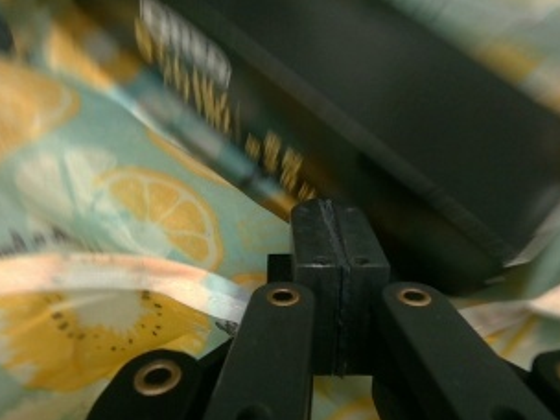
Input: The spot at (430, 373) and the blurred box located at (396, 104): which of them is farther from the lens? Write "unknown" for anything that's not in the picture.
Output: The blurred box located at (396, 104)
